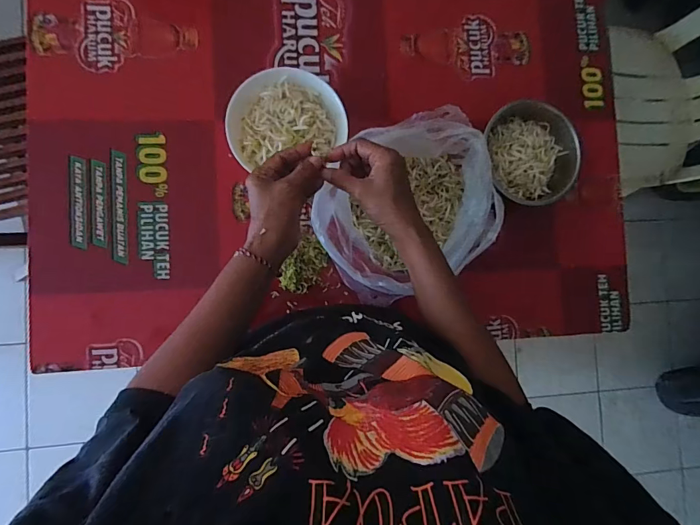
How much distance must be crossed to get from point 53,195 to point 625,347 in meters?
1.694

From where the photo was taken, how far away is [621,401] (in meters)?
1.460

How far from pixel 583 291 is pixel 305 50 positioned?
518mm

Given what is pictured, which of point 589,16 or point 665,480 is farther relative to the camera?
point 665,480

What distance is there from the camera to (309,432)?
0.233m

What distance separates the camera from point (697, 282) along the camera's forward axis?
1.384 metres

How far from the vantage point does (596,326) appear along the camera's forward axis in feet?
1.869

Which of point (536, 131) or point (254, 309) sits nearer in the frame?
point (254, 309)

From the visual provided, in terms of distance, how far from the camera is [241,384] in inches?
10.15

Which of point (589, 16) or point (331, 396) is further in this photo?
point (589, 16)

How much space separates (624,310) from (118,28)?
80.1 centimetres

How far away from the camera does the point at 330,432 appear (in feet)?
0.789

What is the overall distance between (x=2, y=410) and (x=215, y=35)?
1.457 meters

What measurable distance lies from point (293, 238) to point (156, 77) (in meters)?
0.311

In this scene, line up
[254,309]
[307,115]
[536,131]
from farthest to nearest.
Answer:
1. [536,131]
2. [307,115]
3. [254,309]

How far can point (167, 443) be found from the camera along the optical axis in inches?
9.04

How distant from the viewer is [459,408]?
25.7 cm

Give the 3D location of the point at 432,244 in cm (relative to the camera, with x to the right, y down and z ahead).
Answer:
(8.1, -1.7, 38.8)

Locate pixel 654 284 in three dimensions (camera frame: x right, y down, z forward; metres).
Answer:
(1.154, 0.084, 1.500)

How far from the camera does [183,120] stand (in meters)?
0.509

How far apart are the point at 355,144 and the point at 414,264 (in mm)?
136

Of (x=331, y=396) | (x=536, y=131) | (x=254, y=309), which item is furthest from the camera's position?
(x=536, y=131)

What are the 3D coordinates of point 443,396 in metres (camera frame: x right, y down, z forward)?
(0.062, 0.089, 0.264)
